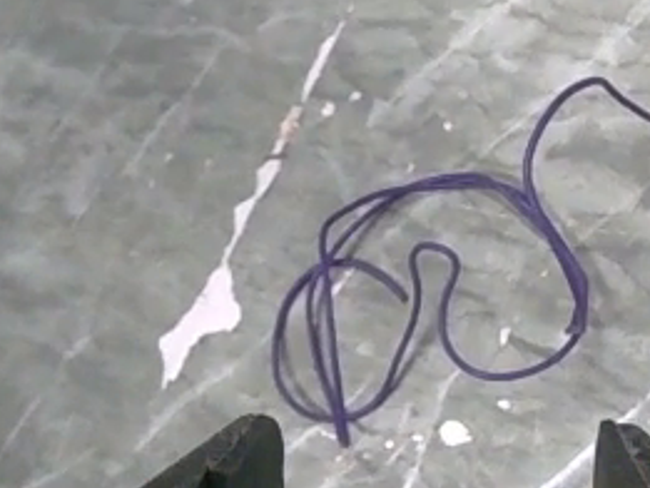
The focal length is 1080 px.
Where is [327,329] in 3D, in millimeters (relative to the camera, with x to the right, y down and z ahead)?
(2, 24, 299)

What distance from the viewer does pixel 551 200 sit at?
0.905ft

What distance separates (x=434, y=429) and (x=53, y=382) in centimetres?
12.2

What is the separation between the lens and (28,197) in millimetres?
349

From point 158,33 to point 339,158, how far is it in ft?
0.24

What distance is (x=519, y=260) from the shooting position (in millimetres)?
278

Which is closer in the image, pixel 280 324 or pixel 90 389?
pixel 280 324

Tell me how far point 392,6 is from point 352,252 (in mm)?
69

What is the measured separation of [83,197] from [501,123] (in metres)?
0.13

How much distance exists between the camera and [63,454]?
0.33 metres

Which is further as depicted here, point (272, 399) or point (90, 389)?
point (90, 389)

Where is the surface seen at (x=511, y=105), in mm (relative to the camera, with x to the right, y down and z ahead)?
(50, -36, 284)

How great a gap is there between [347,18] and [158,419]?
4.97 inches

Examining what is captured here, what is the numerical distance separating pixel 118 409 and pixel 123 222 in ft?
0.18

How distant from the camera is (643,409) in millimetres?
258

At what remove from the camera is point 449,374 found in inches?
11.09

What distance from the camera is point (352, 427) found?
0.29 meters

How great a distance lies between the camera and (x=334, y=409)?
0.965ft

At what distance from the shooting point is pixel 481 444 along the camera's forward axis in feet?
0.90

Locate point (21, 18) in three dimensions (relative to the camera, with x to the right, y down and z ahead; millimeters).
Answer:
(-93, -70, 359)
